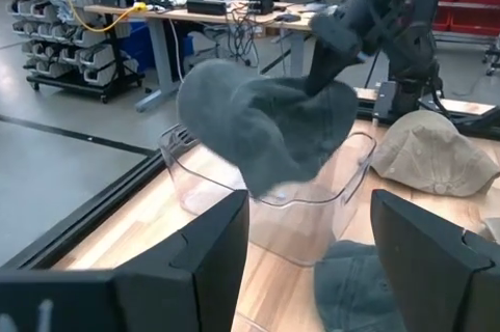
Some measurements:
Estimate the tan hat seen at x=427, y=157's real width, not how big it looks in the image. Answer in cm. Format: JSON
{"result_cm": 18.3}
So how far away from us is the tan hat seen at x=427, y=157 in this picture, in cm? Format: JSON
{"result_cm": 54.2}
